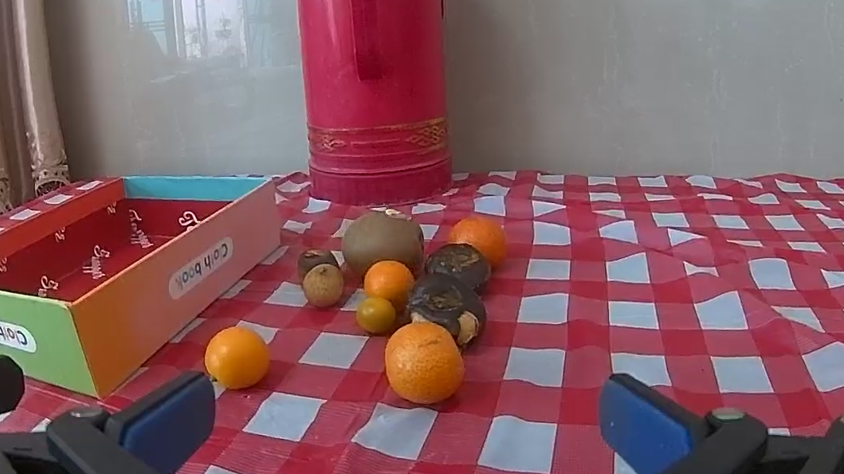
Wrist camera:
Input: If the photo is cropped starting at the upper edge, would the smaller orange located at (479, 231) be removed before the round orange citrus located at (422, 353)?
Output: Yes
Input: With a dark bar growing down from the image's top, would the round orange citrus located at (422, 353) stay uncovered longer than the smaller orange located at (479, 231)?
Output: Yes
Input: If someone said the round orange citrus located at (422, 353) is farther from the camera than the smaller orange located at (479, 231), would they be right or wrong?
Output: Wrong
